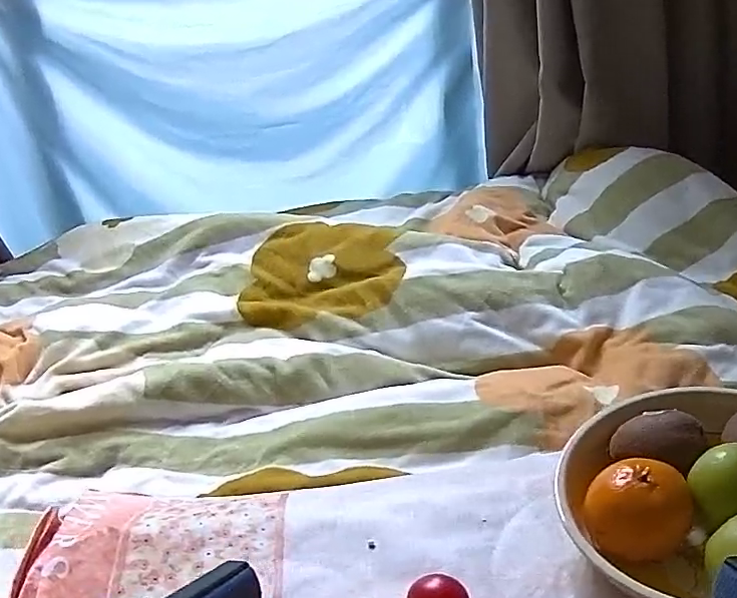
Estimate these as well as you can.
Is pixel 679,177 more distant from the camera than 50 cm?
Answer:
Yes
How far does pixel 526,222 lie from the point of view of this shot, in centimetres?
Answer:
128.4 cm
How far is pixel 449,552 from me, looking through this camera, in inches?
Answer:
16.7 in
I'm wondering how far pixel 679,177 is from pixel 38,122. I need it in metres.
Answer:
1.346 m
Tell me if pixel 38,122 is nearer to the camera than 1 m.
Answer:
No
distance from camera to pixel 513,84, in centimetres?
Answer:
137.7 cm
